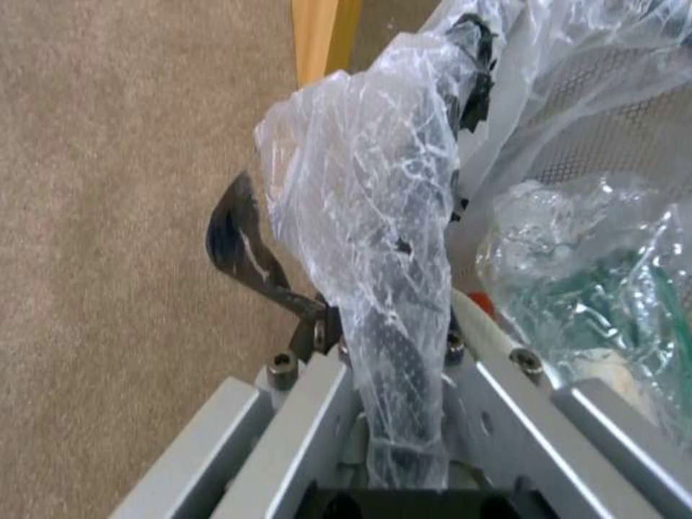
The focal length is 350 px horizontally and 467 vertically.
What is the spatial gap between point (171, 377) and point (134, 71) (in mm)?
354

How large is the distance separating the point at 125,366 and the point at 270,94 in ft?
1.169

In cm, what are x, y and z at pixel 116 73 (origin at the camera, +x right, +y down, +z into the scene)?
(-33.6, -20.8, 51.2)

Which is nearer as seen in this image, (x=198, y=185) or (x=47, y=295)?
(x=47, y=295)

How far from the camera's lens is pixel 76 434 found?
35.7 centimetres

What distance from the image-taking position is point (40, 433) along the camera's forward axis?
351 millimetres

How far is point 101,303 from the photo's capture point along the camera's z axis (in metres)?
0.403

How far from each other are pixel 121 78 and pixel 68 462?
390mm

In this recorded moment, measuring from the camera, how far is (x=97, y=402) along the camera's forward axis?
371 mm

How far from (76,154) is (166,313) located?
0.684 feet

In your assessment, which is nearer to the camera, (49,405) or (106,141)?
(49,405)

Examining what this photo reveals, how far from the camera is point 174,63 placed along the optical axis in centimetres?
53.9

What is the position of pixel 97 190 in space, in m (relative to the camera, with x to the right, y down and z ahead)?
(-0.316, -0.068, 0.446)

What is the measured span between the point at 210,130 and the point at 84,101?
0.169m

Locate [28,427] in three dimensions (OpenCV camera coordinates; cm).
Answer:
(-31.8, 12.5, 35.0)

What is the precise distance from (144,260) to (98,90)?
0.219m

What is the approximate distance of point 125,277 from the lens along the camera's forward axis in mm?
418

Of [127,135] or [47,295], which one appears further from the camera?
[127,135]

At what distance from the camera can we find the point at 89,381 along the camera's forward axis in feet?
1.230

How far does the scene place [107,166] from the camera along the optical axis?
1.506ft

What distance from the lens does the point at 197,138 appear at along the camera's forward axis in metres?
0.502
